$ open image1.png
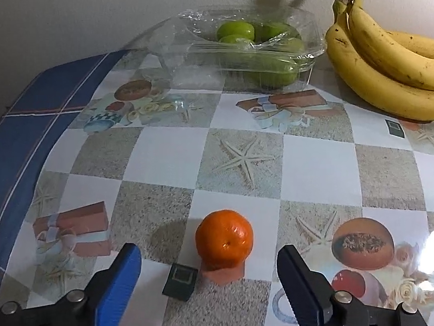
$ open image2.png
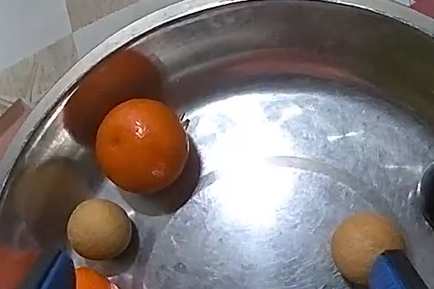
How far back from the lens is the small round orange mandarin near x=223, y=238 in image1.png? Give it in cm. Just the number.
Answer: 14.1
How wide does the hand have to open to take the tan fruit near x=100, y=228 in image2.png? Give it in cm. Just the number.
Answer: 2.7
